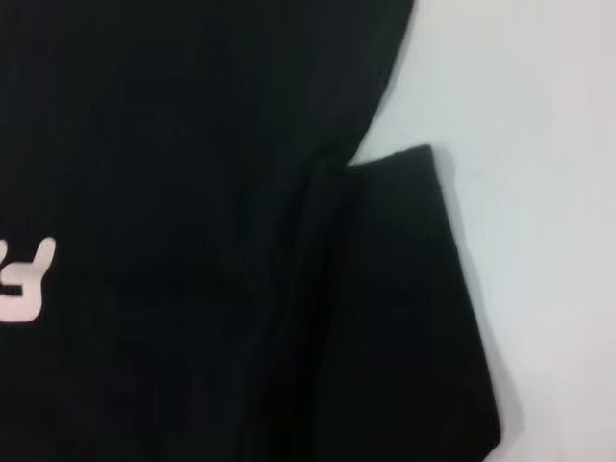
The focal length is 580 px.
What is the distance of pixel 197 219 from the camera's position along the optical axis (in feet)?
0.971

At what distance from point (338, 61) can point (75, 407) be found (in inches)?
8.45

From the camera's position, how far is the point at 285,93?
299mm

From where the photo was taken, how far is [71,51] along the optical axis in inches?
14.73

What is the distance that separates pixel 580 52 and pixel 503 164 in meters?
0.058

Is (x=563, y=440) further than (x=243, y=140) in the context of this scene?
No

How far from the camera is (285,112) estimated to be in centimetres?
29.5

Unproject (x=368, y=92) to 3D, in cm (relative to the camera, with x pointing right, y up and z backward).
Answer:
(2.6, 6.7, -28.1)

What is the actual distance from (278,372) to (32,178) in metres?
0.206

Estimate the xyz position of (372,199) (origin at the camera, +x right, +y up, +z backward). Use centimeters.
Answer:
(2.6, 1.5, -25.9)

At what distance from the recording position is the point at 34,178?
1.157 ft

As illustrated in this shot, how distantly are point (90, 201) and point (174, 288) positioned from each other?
0.082 m

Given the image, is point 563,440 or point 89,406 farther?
point 89,406

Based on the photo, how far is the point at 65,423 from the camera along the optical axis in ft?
0.942

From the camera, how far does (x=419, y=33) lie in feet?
0.922

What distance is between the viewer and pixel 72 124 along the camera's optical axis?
35.4cm

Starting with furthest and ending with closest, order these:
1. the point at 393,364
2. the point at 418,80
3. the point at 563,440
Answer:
the point at 418,80 → the point at 393,364 → the point at 563,440

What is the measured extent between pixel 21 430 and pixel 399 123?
241 mm

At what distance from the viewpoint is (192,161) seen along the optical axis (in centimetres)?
31.0

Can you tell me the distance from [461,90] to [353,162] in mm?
57

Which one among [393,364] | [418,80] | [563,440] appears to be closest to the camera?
[563,440]

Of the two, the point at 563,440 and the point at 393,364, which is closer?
the point at 563,440

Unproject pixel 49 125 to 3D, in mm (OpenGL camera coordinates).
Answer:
(-162, 66, -361)
